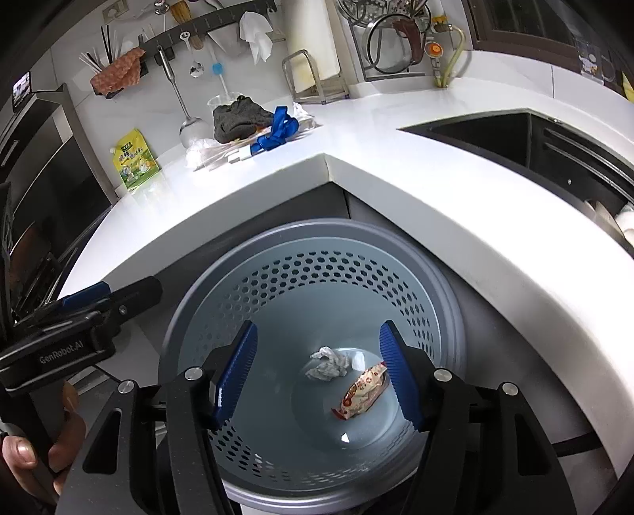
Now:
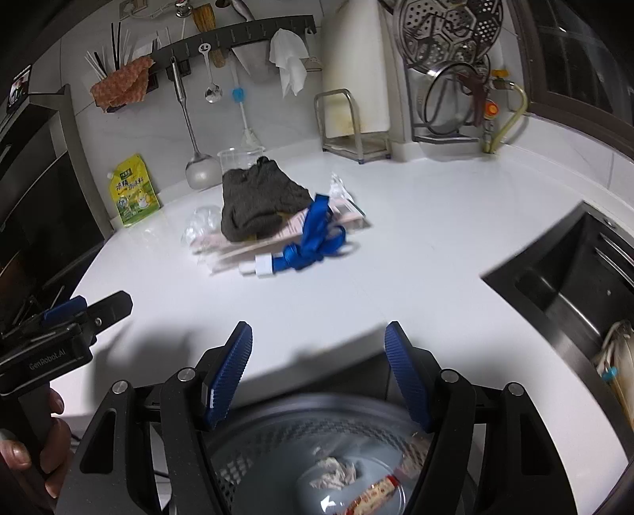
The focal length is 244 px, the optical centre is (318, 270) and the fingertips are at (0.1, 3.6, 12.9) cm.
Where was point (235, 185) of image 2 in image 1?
[222, 113]
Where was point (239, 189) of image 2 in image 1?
[225, 114]
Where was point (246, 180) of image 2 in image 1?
[230, 110]
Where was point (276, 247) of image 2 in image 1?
[253, 140]
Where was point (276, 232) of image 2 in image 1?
[252, 134]
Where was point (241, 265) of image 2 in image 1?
[229, 157]
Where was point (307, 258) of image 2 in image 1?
[274, 141]
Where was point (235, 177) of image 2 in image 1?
[222, 109]
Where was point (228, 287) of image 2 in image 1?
[220, 171]
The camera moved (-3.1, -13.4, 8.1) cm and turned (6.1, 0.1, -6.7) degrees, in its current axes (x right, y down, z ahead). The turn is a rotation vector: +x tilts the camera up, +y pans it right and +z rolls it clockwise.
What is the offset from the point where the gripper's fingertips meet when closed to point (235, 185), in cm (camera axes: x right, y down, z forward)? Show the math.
Match in image 1: (222, 113)
Lens distortion: too large to triangulate
Depth by eye ≈ 24.2 cm
Right of the camera ≈ -9.0 cm
Down from the camera ≈ -9.1 cm
Offset = (right, down, depth) − fingertips = (-9.0, -9.1, 24.2) − (0.1, 3.6, 12.9) = (-9.1, -12.7, 11.3) cm
Between the fingers? no
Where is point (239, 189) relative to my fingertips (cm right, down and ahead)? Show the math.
Match in image 1: (225, 114)
Lens distortion: too large to triangulate
Depth by eye ≈ 23.9 cm
Right of the camera ≈ -8.4 cm
Down from the camera ≈ -8.6 cm
Offset = (right, down, depth) − fingertips = (-8.4, -8.6, 23.9) − (0.1, 3.6, 12.9) = (-8.5, -12.2, 11.0) cm
Between the fingers? no
